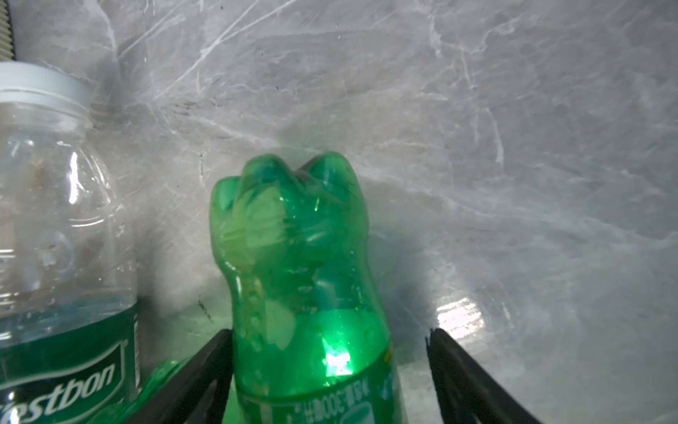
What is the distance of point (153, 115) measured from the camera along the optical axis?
0.149 m

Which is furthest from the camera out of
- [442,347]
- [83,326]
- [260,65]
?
[260,65]

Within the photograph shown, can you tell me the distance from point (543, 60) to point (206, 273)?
20.5cm

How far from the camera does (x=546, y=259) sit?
11.2cm

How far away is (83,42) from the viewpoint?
160 millimetres

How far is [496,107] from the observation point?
0.118m

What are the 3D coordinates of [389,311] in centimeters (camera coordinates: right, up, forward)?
(3.0, -5.1, 12.2)

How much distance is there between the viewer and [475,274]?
0.116m

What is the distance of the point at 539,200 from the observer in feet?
0.372

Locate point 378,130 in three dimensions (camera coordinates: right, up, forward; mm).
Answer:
(25, 37, 127)

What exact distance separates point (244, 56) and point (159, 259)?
125 mm

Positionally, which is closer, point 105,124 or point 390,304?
point 390,304

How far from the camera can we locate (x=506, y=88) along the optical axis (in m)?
0.117

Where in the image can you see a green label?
[71, 357]

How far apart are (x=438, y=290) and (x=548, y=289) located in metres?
0.049

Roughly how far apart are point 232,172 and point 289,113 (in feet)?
0.151

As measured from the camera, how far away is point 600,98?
0.111 meters

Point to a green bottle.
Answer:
(293, 257)

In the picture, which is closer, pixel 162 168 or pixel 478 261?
pixel 478 261
